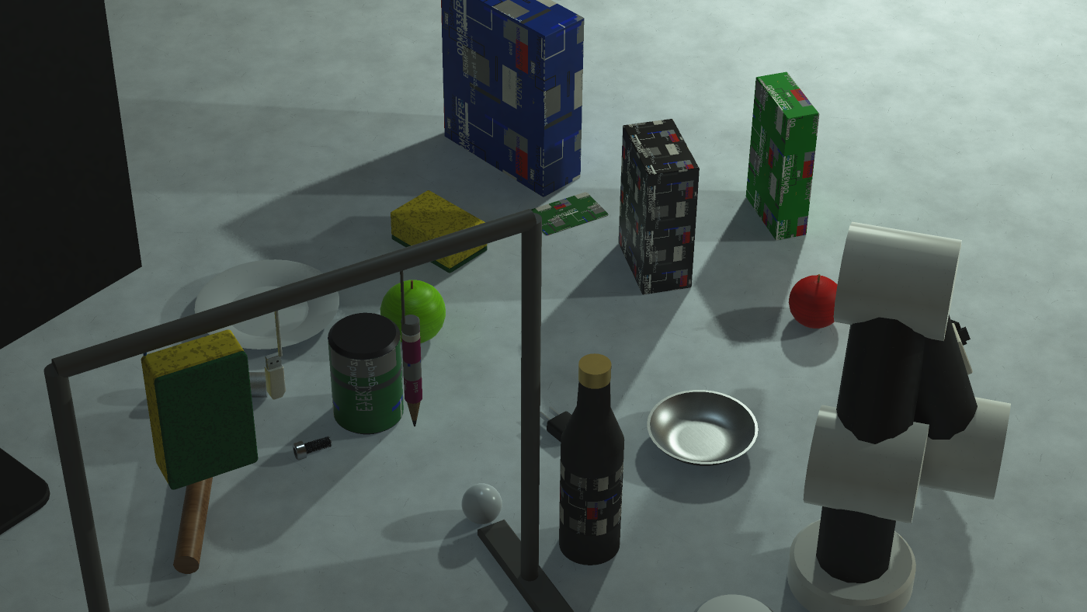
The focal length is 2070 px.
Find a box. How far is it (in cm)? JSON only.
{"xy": [658, 206], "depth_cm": 227.5}
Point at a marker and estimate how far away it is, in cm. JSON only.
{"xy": [411, 364], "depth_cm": 174.4}
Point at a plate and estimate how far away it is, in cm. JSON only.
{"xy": [261, 280], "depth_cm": 235.2}
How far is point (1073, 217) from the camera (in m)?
2.472
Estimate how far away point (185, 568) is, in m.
1.997
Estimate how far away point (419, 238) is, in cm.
238.5
